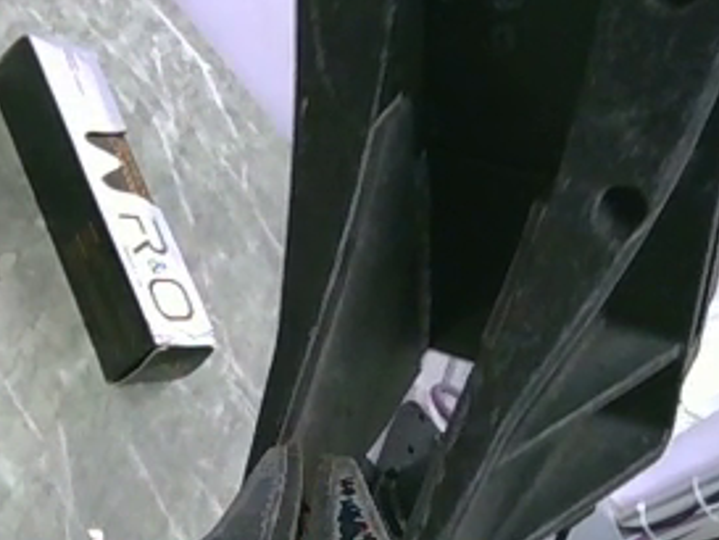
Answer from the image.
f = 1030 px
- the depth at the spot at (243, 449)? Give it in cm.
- 55.6 centimetres
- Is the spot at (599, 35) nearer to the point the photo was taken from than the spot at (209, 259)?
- yes
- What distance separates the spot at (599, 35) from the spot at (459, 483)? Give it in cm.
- 7.0 centimetres
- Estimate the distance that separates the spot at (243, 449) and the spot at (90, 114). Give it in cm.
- 19.4 centimetres
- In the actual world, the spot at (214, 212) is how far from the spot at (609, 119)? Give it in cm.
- 52.8 centimetres
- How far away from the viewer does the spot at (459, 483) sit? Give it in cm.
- 15.5 centimetres
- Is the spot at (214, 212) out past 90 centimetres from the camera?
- no
